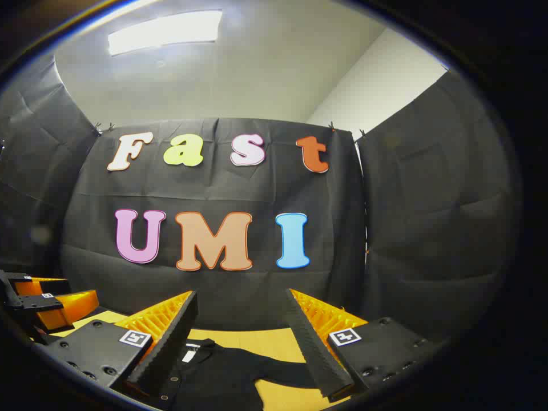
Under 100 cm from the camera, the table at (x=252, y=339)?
Yes
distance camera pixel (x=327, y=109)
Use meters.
Looks like 2.038 m.
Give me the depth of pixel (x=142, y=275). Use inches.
25.3 in or so.
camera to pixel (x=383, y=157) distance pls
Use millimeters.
I'd estimate 1044 mm.
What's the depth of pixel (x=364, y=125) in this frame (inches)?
About 55.5 in.
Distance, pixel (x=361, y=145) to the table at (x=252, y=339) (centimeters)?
About 150.2 cm apart.
